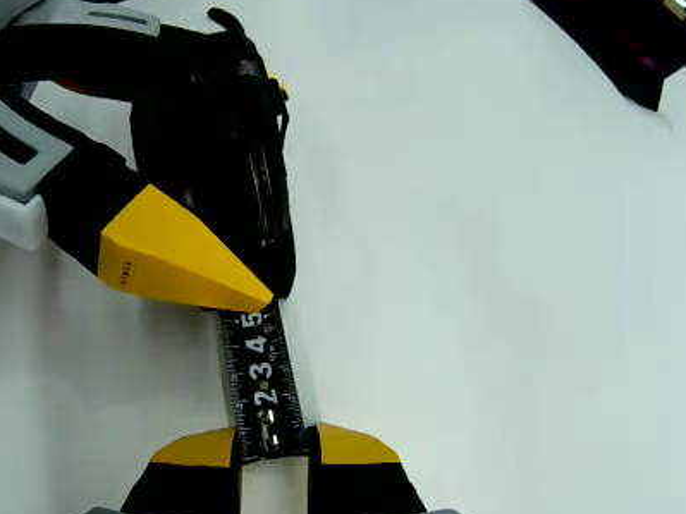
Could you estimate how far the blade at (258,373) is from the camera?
approximately 11.0 centimeters

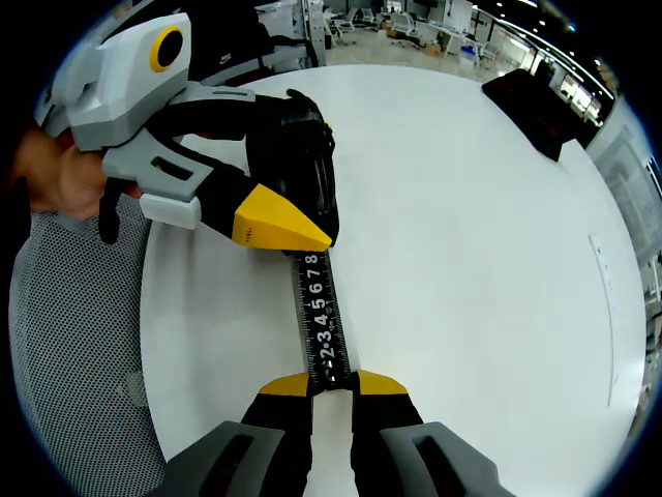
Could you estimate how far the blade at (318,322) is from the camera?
approximately 11.4 centimeters

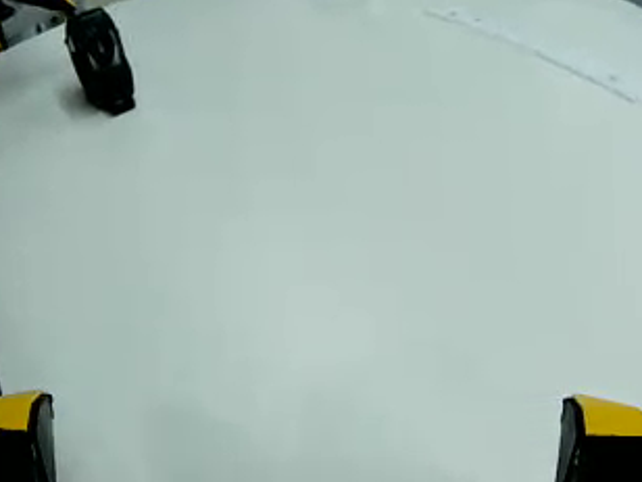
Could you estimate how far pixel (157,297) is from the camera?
approximately 22.8 centimeters

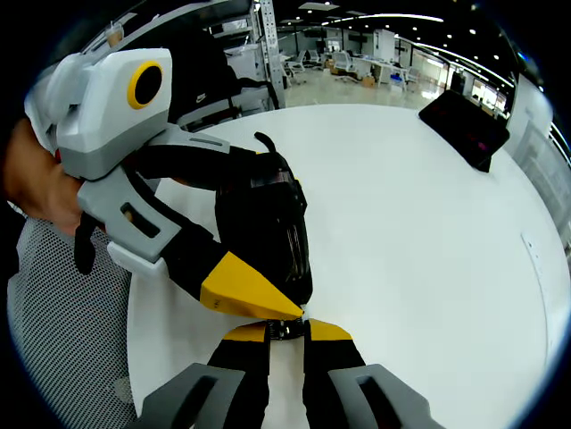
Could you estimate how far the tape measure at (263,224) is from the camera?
approximately 8.8 centimeters

